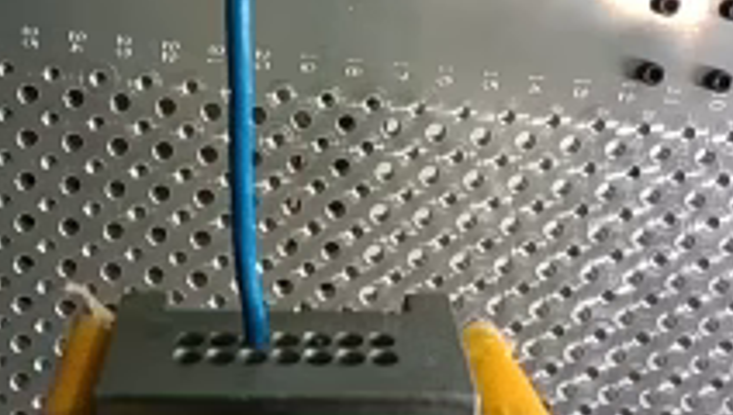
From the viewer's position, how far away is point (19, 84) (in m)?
0.44

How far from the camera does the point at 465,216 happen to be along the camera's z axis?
1.572ft

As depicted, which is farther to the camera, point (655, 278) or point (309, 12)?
point (655, 278)

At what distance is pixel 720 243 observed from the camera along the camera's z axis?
493 millimetres

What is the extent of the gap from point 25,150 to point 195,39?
9.0 centimetres

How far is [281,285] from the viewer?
484 millimetres

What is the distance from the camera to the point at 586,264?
49.0 cm

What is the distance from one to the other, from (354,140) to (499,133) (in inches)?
2.52

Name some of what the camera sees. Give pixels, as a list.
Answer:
- dark grey connector (285, 375)

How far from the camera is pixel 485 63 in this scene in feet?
1.50

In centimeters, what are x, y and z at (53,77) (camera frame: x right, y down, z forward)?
(-13.6, -5.6, 44.1)

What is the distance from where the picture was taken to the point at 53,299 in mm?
472

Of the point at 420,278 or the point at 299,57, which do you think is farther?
the point at 420,278

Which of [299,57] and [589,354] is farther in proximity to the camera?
[589,354]

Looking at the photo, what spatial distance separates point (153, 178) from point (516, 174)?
16.2 centimetres

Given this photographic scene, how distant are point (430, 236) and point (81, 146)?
6.39 inches

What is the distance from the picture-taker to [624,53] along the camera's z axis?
1.508ft

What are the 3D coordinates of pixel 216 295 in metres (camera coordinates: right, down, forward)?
(-0.070, 0.041, 0.480)
